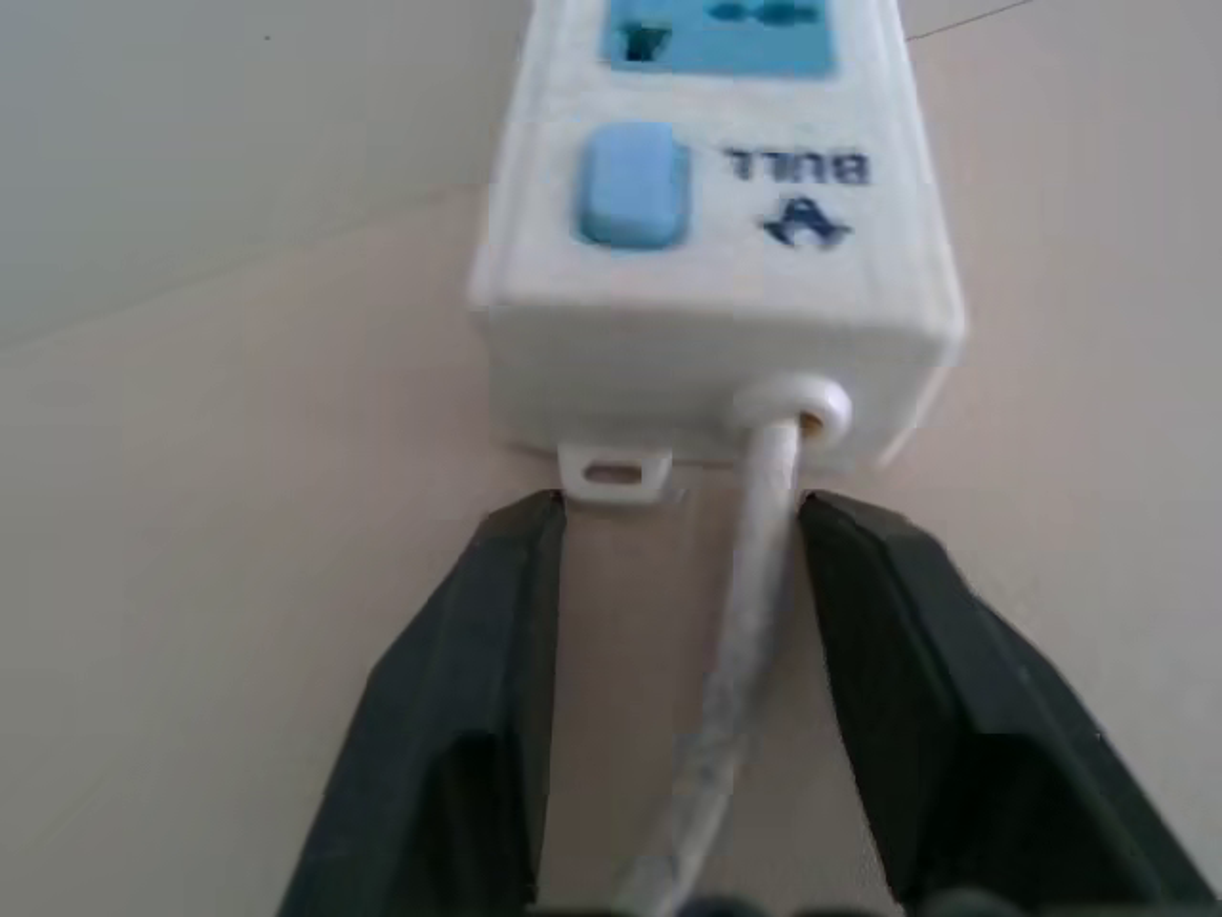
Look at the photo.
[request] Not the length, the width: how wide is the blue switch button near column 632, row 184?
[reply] Approximately 0.5 inches.
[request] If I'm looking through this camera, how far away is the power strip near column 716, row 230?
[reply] 3.4 inches.
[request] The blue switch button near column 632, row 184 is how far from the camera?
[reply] I'd say 3.4 inches.
